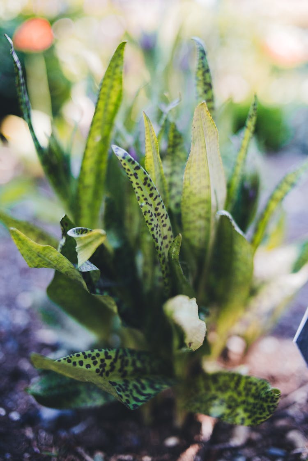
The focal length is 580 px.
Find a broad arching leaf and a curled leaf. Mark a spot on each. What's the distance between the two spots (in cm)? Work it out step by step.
Broad arching leaf: at (113, 373), depth ≈ 43.3 cm
Curled leaf: at (186, 319), depth ≈ 41.3 cm
Gap across the image ≈ 6.9 cm
Depth gap = 43.3 − 41.3 = 2.0 cm
Distance = √(gap across the image² + depth gap²) = √(6.9² + 2.0²) = 7.2 cm
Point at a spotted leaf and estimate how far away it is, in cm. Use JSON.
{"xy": [99, 143], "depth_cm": 47.4}
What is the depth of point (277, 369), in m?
0.617
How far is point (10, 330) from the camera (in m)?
0.677
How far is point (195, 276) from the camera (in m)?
0.505
